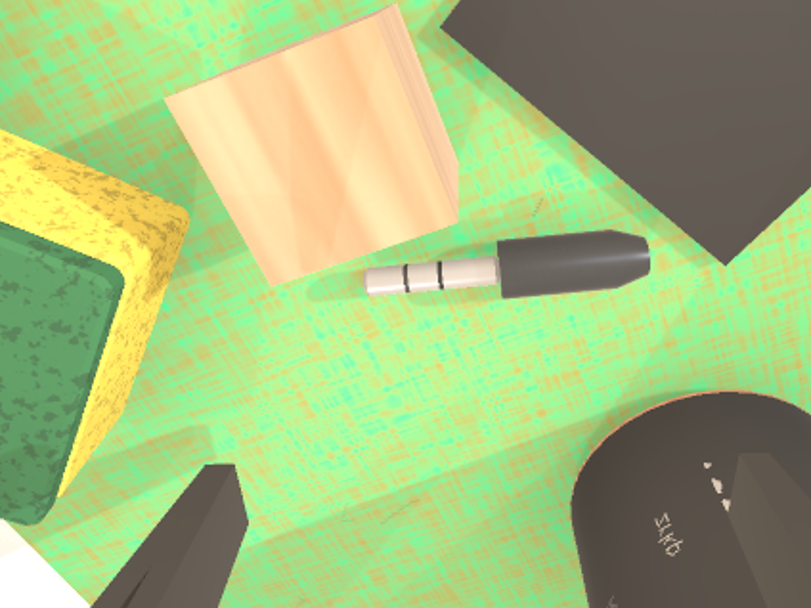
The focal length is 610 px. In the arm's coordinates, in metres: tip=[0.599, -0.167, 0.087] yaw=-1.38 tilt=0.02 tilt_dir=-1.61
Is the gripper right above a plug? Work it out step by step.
Plug: at (528, 266)
Spot straight below the gripper: (475, 279)
Offset right in the image ≈ 0.011 m
Offset up in the image ≈ 0.009 m
Image right, in the arm's axes = (cos(yaw), sin(yaw)) = (cos(-1.38), sin(-1.38)) = (0.190, -0.982)
Image up, in the arm's axes = (-sin(yaw), cos(yaw)) = (0.982, 0.190)
Move = offset right × image right + offset up × image up = 0.011 × (0.190, -0.982) + 0.009 × (0.982, 0.190) = (0.011, -0.009) m
Target = tip + move = (0.599, -0.167) + (0.011, -0.009) = (0.610, -0.176) m
Length of the move = √(0.011² + (-0.009)²) = 0.014 m
Lined up (within 0.02 m)? 0.014 < 0.02, so yes
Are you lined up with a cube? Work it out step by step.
Cube: at (326, 146)
Spot straight below the gripper: (475, 279)
Offset right in the image ≈ -0.023 m
Offset up in the image ≈ 0.042 m
Image right, in the arm's axes = (cos(yaw), sin(yaw)) = (cos(-1.38), sin(-1.38)) = (0.190, -0.982)
Image up, in the arm's axes = (-sin(yaw), cos(yaw)) = (0.982, 0.190)
Move = offset right × image right + offset up × image up = -0.023 × (0.190, -0.982) + 0.042 × (0.982, 0.190) = (0.037, 0.031) m
Target = tip + move = (0.599, -0.167) + (0.037, 0.031) = (0.636, -0.136) m
Length of the move = √(0.037² + 0.031²) = 0.048 m
Lined up (within 0.02 m)? 0.048 ≥ 0.02, so no
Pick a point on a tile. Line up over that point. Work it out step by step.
Tile: at (722, 25)
Spot straight below the gripper: (475, 279)
Offset right in the image ≈ 0.049 m
Offset up in the image ≈ 0.056 m
Image right, in the arm's axes = (cos(yaw), sin(yaw)) = (cos(-1.38), sin(-1.38)) = (0.190, -0.982)
Image up, in the arm's axes = (-sin(yaw), cos(yaw)) = (0.982, 0.190)
Move = offset right × image right + offset up × image up = 0.049 × (0.190, -0.982) + 0.056 × (0.982, 0.190) = (0.064, -0.037) m
Target = tip + move = (0.599, -0.167) + (0.064, -0.037) = (0.663, -0.204) m
Length of the move = √(0.064² + (-0.037)²) = 0.074 m
Lined up to begin with (within 0.02 m)? 0.074 ≥ 0.02, so no
